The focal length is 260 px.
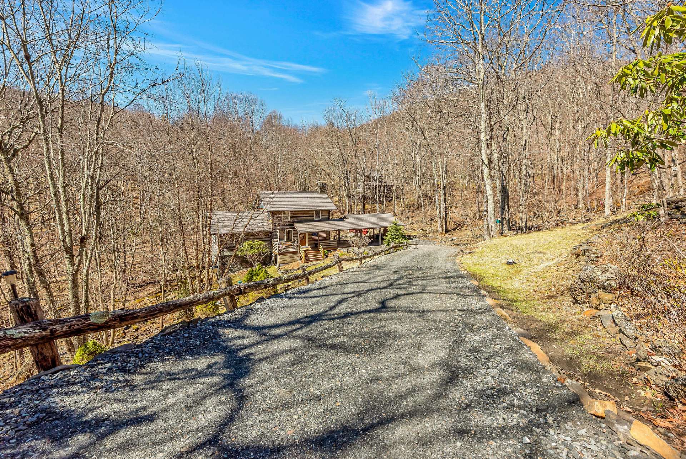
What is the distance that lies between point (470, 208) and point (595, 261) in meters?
29.4

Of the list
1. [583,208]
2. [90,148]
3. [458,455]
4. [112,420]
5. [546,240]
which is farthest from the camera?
[583,208]

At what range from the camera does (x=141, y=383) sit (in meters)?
3.84

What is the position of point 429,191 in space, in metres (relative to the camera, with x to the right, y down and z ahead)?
(12.33, -5.41, 36.72)

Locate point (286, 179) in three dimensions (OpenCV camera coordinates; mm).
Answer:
(-8640, -7631, 39188)

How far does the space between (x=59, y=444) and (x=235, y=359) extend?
204cm

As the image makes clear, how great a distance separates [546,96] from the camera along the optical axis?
2256 centimetres

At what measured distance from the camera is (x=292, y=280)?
9016 mm

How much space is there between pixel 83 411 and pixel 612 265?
31.2 ft

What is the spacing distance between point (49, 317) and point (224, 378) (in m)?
9.47

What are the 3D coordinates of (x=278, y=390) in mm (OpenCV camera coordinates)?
(-887, 2215, 3531)

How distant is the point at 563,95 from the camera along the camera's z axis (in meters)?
23.3

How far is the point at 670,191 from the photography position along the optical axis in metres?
9.53

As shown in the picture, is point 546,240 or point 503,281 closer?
point 503,281

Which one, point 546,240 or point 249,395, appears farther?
point 546,240

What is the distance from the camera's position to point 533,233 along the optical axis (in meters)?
13.3

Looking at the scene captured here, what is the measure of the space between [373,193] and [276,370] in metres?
41.3

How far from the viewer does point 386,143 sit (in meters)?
39.5

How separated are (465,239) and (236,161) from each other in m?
19.4

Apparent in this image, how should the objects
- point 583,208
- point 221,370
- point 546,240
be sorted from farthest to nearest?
point 583,208 > point 546,240 > point 221,370

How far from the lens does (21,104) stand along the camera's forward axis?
6.27 m

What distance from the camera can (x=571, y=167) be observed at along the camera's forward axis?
2408 cm

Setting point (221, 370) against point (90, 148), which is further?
point (90, 148)
